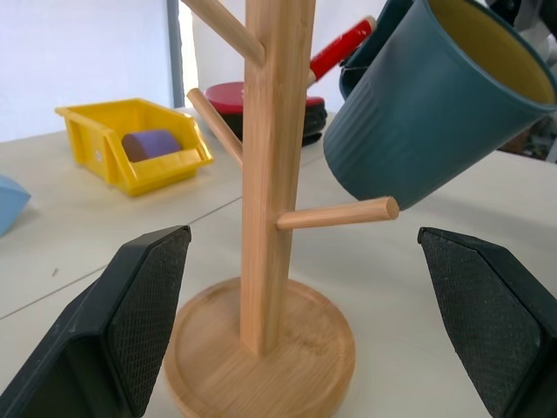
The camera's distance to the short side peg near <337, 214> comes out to 0.145 meters.
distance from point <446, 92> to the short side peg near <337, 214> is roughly 0.070 meters
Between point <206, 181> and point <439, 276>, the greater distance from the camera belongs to point <206, 181>.
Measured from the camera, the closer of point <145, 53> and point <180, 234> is point <180, 234>.
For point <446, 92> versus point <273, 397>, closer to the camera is point <446, 92>.
